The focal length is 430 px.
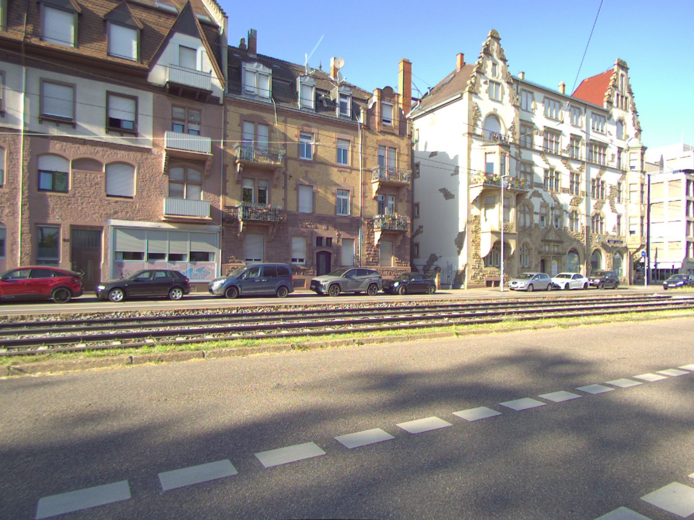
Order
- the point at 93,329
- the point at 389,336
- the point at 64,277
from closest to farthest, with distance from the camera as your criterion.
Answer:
the point at 389,336 < the point at 93,329 < the point at 64,277

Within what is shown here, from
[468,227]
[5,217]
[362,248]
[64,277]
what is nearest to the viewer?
[64,277]

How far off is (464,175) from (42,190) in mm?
29680

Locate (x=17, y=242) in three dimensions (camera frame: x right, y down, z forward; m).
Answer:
(-16.15, -0.83, 20.33)

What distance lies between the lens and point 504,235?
3740 cm

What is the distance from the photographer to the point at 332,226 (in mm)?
29860

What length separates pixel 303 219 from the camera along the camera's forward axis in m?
28.7

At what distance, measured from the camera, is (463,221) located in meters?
36.5

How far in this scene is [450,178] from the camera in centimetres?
3770

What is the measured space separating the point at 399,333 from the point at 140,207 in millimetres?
20021

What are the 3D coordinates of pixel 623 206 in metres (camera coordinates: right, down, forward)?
(31.58, -5.94, 50.11)

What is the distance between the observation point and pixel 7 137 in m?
20.2

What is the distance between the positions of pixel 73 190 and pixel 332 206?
15.5 metres

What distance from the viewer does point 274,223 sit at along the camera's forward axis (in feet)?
89.3

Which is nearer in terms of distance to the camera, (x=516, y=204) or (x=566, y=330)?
(x=566, y=330)

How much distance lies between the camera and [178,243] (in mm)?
24392

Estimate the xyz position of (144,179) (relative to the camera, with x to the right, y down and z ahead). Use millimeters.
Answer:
(-11328, -4320, 23472)

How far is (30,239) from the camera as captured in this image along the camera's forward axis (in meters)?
20.7

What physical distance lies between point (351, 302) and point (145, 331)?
8904 millimetres

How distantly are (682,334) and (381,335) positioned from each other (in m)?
6.94

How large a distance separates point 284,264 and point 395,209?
12664mm

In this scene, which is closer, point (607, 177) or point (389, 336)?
point (389, 336)

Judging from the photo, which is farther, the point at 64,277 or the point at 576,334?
the point at 64,277
